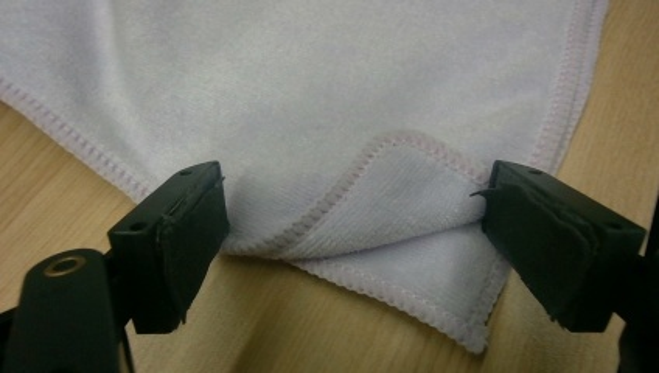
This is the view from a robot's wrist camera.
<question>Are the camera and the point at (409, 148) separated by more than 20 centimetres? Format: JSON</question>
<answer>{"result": false}</answer>
